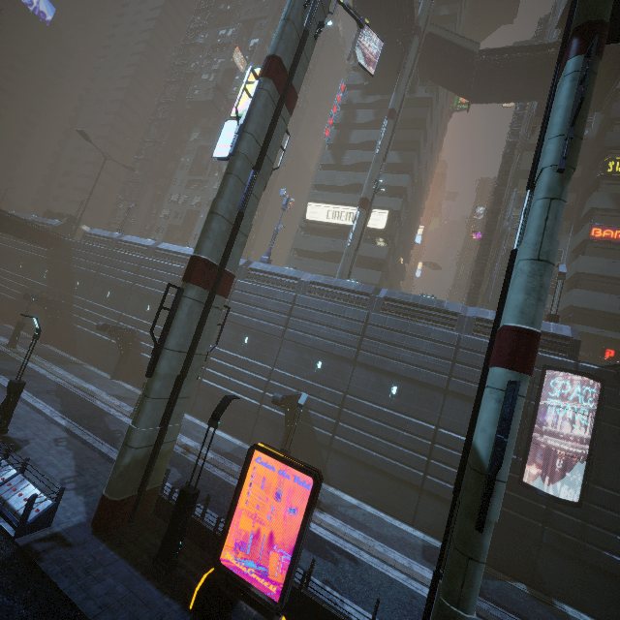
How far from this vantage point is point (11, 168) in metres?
76.3

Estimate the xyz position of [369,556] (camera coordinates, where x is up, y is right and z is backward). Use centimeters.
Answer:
(-1129, 273, -1420)

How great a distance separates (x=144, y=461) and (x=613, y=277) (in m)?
35.0

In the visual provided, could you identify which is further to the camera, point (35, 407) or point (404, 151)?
point (404, 151)

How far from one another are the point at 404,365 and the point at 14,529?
1905 centimetres

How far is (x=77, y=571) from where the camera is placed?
355 inches

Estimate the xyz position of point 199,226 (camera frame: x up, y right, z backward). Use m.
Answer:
(13.42, -17.77, -49.66)

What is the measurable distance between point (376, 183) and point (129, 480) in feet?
88.7

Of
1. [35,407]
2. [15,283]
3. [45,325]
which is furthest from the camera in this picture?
[15,283]

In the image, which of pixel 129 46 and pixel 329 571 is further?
pixel 129 46

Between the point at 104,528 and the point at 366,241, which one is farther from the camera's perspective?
the point at 366,241

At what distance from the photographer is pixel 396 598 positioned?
12055 millimetres

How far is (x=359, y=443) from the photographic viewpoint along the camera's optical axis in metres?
20.2

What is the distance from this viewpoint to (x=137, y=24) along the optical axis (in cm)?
7144

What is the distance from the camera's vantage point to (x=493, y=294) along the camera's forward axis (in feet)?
96.8

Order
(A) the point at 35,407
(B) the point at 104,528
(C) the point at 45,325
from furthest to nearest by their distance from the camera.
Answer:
1. (C) the point at 45,325
2. (A) the point at 35,407
3. (B) the point at 104,528

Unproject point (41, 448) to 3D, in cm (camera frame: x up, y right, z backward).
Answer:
(-645, -1257, -1449)

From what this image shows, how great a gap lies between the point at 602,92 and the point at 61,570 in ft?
153

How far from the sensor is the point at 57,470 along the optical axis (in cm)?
1327

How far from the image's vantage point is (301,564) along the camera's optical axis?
40.2 ft

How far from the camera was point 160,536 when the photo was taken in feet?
37.3

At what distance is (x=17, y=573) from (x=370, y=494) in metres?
16.7

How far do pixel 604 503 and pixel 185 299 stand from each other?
22.2 metres
